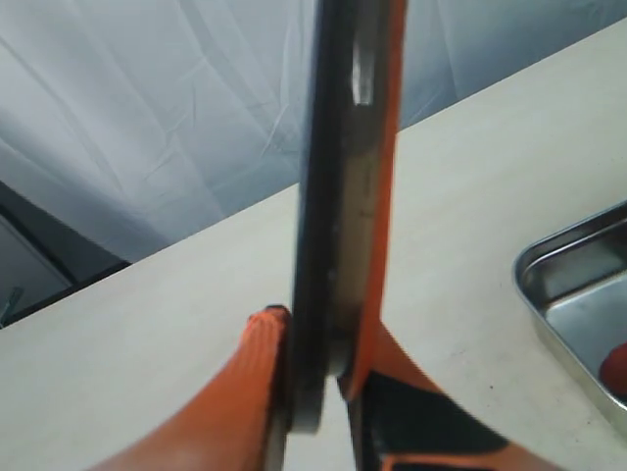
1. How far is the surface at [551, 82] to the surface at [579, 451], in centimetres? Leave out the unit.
48.0
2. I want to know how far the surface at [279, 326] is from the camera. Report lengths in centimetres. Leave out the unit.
10.2
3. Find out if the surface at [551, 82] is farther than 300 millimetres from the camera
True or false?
True
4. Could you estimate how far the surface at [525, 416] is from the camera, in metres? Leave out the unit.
0.331
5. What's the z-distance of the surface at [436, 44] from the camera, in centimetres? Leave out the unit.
70.1
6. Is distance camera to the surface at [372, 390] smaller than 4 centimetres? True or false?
False
